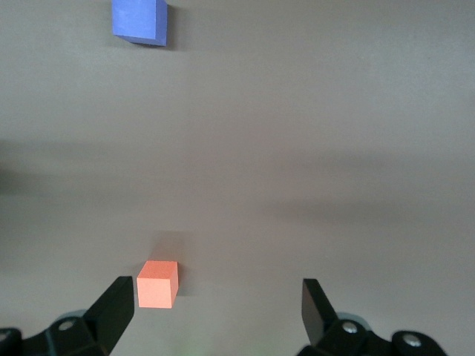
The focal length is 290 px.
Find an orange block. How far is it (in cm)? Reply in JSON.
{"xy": [157, 279], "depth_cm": 51.1}
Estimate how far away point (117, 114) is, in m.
0.482
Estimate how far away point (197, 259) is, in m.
0.562
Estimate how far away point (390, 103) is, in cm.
47.6
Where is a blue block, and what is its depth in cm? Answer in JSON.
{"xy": [139, 20], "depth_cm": 38.9}
